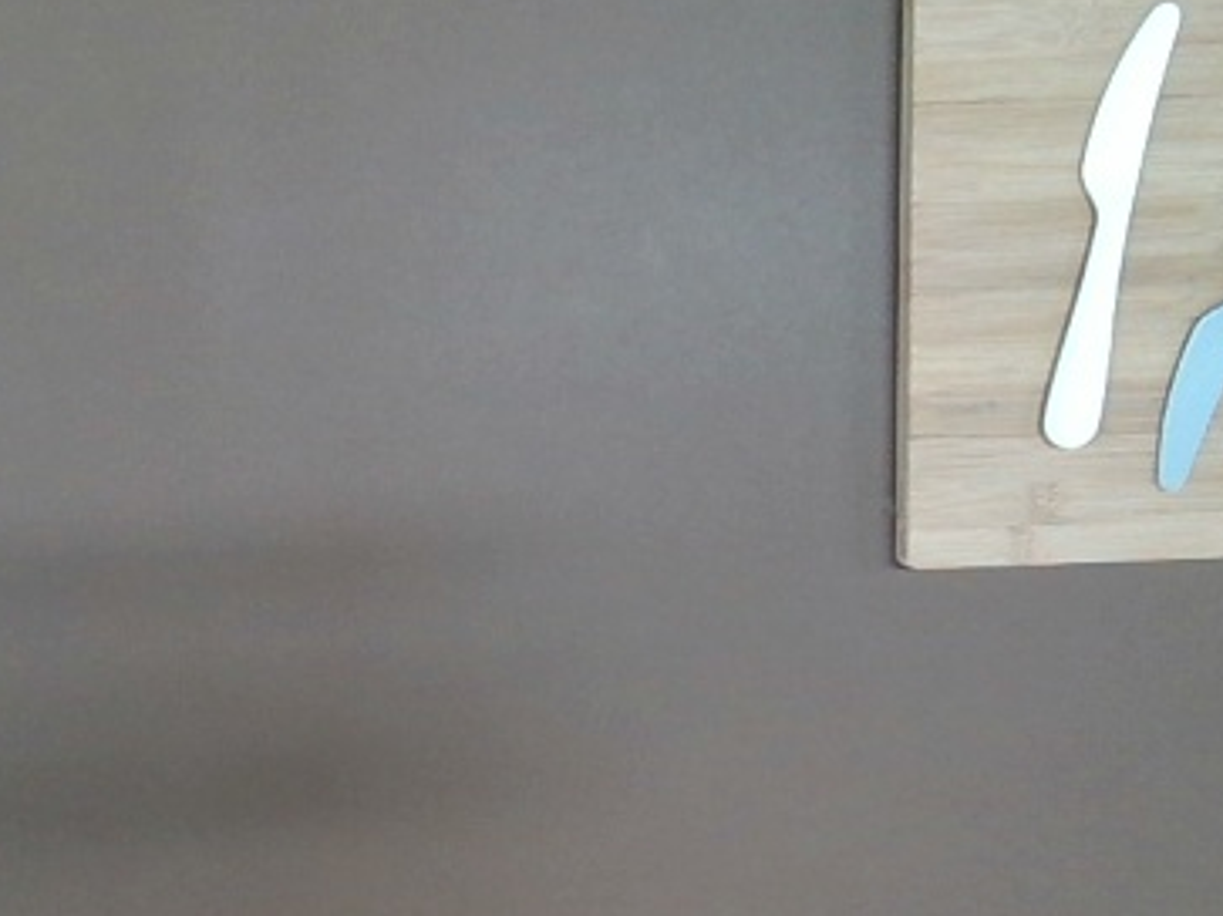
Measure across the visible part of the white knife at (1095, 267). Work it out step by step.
Real size ≈ 17.1 cm
Edge pixels: (1060, 447), (1146, 14)
Apparent size = √((1146 − 1060)² + (447 − 14)²) = 441 px
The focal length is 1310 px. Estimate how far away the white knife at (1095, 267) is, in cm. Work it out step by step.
Distance = focal length × real size ÷ apparent size = 1310 × 17.1 ÷ 441 = 50.8 cm
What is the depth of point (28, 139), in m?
0.528
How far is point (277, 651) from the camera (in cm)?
56.8
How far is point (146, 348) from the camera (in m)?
0.544
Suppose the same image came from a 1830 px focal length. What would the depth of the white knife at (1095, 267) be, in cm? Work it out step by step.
Distance = focal length × real size ÷ apparent size = 1830 × 17.1 ÷ 441 = 71.0 cm
